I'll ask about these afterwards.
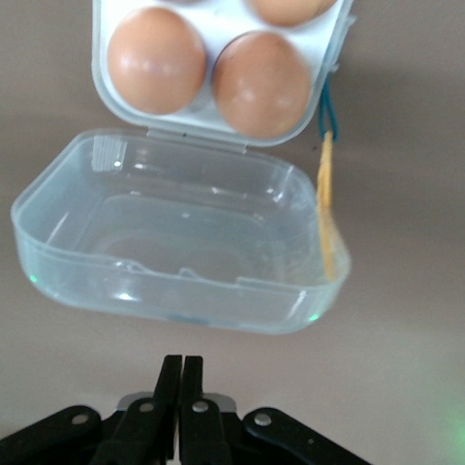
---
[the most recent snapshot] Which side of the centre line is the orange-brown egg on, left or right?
left

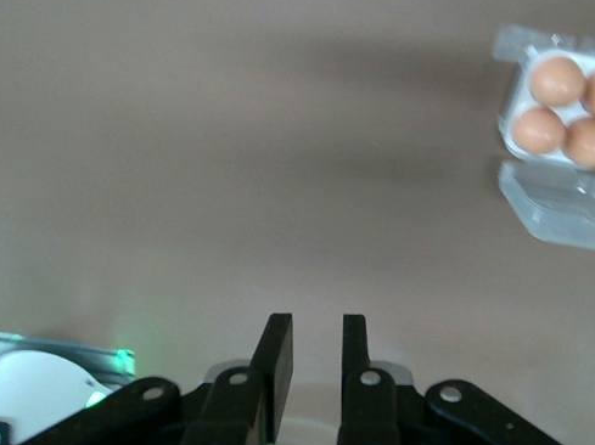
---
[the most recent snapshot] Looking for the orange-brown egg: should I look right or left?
right

